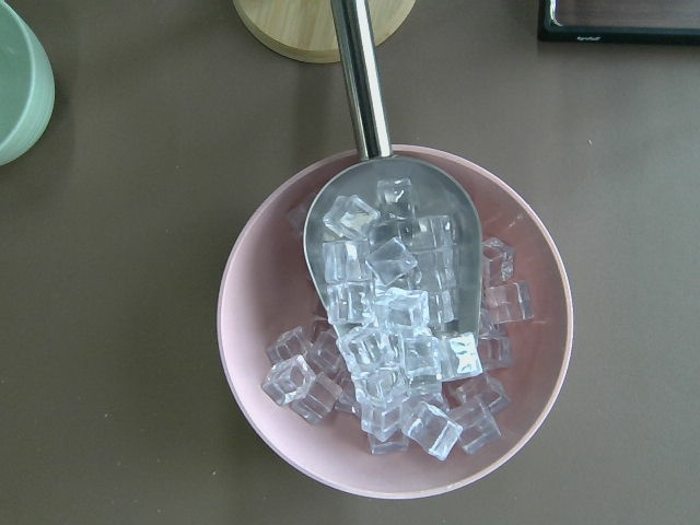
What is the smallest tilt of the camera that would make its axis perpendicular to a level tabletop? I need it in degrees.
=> 5
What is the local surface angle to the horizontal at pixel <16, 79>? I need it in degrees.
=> 15
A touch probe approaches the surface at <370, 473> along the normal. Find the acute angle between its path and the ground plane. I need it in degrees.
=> 13
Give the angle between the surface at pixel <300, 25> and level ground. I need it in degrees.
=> 1
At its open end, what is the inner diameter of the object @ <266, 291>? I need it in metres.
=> 0.19
